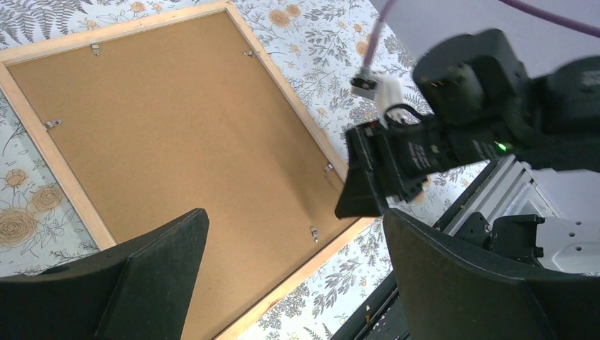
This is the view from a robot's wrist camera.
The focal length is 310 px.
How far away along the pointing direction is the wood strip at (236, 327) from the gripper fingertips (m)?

0.010 metres

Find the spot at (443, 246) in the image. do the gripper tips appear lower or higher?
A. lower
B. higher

B.

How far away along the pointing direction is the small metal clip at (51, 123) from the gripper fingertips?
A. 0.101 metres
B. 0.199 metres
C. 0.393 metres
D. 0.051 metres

B.

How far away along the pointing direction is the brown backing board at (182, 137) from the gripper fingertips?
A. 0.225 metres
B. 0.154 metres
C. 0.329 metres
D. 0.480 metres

A.

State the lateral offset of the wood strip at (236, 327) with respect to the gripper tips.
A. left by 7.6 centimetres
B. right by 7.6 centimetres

A.

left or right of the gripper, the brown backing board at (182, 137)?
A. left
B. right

A.

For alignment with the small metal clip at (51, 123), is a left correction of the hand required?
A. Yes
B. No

A.

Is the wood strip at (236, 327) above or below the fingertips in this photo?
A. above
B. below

B.

